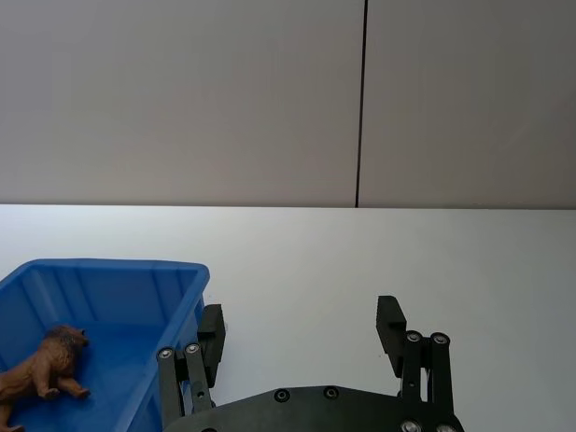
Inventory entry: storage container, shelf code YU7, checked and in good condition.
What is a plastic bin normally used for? Holding or storing things
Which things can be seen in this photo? A brown toy animal, a plastic bin, a white tabletop, a pale wall panel and a black gripper are in view.
Find how much deeper the surface at 526,98 is than the lion located at 39,366 in this image. [inches] Digits only. 7.1
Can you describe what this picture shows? A black two-fingered gripper is held over a white surface, with a toy animal lying in a blue container on the left.
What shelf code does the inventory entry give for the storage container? The shelf code given is YU7.
